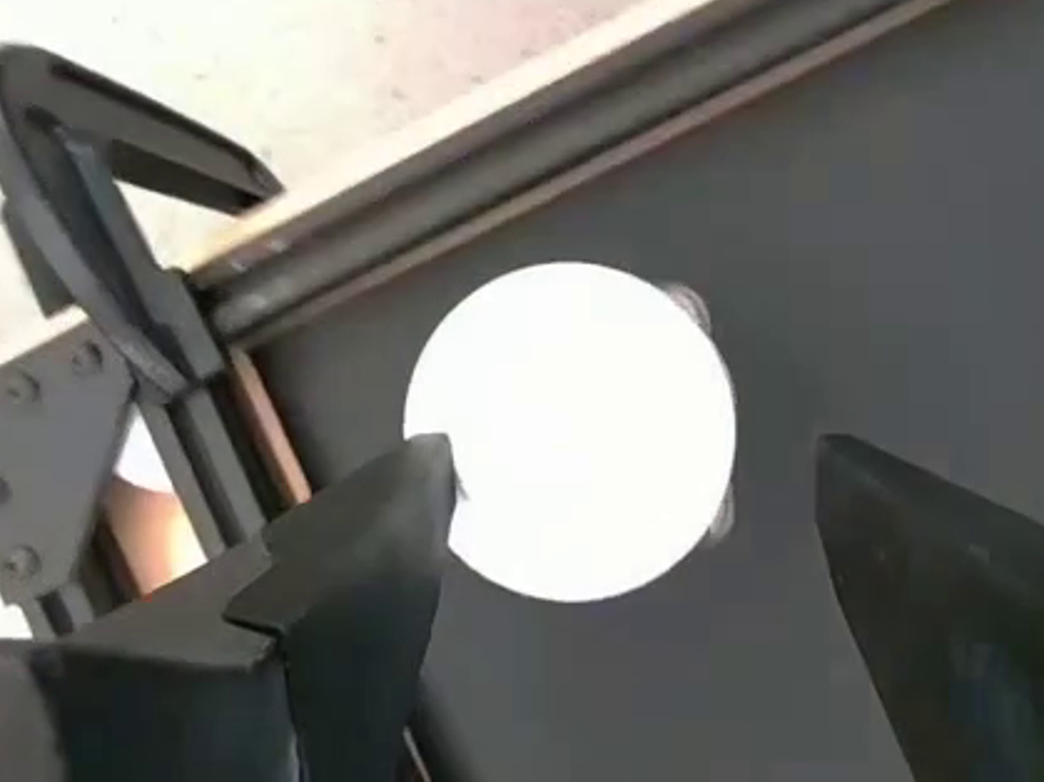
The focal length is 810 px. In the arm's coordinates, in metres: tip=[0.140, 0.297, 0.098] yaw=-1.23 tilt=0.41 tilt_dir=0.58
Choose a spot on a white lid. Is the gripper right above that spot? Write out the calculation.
White lid: pixel (571, 427)
Where the gripper would land: (631, 483)
Error right in the image: about -0.008 m
Error up in the image: about 0.008 m
Image right, in the arm's axes = (cos(yaw), sin(yaw)) = (cos(-1.23), sin(-1.23)) = (0.334, -0.942)
Image up, in the arm's axes = (-sin(yaw), cos(yaw)) = (0.942, 0.334)
Move = error right * image right + error up * image up = -0.008 * (0.334, -0.942) + 0.008 * (0.942, 0.334) = (0.005, 0.010) m
Goal = tip + move = (0.140, 0.297) + (0.005, 0.010) = (0.145, 0.307) m
Distance to move = sqrt(0.005^2 + 0.010^2) = 0.011 m
Lined up (within 0.02 m)? 0.011 < 0.02, so yes
